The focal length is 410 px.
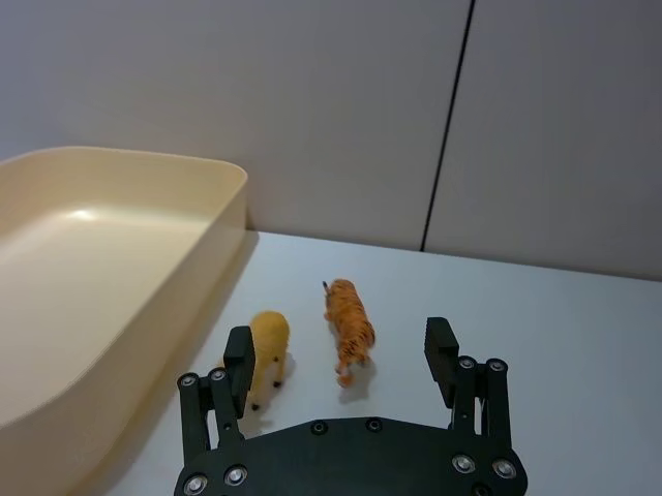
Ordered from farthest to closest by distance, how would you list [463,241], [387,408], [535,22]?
[463,241] > [535,22] > [387,408]

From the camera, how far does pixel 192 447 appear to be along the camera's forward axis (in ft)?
0.413

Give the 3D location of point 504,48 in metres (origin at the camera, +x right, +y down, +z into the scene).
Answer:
(0.154, -0.178, 0.357)

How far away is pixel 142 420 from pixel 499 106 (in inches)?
15.64

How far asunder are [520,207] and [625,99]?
130 millimetres

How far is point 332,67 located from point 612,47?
0.243 metres

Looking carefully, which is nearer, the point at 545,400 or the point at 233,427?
the point at 233,427

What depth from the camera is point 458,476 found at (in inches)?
3.99

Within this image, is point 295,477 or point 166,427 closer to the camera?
point 295,477

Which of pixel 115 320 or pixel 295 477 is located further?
pixel 115 320

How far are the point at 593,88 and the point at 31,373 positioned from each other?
51.7 cm

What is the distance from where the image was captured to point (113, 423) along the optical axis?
0.239m

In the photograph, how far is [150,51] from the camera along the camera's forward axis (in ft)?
1.329

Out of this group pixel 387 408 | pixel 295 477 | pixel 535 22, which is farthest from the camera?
pixel 535 22

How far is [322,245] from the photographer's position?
0.469 m

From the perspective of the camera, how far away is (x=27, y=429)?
178 millimetres

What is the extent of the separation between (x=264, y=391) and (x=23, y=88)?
430 millimetres

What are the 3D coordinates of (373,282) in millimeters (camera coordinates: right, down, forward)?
(45, 35, 422)

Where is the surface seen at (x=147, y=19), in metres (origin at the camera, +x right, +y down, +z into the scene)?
(-0.176, -0.222, 0.390)

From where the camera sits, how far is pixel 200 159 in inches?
17.95

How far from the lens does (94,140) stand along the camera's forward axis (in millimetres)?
467

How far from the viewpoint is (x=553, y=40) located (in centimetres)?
34.9

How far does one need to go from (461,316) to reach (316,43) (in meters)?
0.293
